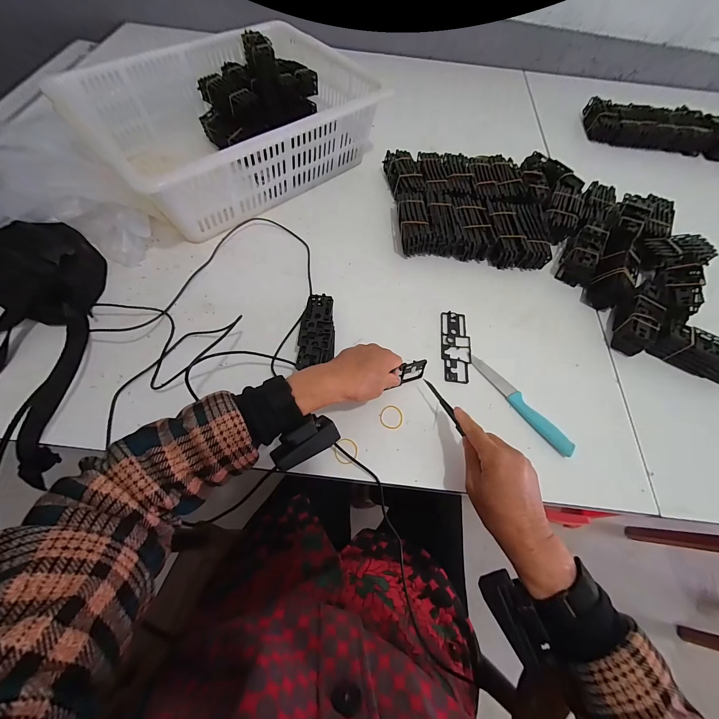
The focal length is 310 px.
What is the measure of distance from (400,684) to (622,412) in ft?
1.434

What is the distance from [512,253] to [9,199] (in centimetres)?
77.0

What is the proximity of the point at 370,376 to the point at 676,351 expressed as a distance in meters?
0.488

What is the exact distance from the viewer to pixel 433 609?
1.419ft

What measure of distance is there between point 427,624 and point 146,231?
728 millimetres

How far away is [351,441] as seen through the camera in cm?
40.1

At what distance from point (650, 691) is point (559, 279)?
0.529m

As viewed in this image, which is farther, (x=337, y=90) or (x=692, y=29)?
(x=692, y=29)

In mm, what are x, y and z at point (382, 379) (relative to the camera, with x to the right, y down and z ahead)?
(28, 23, 365)

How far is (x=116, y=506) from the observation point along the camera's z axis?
234 millimetres

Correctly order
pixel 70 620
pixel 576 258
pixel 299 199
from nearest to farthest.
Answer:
pixel 70 620, pixel 576 258, pixel 299 199

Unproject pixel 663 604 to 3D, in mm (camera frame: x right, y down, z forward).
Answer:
(983, 791, 992)

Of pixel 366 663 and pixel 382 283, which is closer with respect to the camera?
pixel 366 663

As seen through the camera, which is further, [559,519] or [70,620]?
[559,519]

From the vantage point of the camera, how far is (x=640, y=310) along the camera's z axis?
0.478m

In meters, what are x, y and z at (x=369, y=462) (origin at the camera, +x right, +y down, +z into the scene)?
(0.013, 0.130, 0.389)

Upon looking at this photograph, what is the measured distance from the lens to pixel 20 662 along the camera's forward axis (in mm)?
153

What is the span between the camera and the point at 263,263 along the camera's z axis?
1.727ft

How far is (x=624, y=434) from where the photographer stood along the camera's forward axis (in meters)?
0.424

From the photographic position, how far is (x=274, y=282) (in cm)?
51.5

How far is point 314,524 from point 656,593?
1.264 m

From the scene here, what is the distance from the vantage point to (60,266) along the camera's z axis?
0.436 m

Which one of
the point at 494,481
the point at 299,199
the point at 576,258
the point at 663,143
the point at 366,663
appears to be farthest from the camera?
the point at 663,143
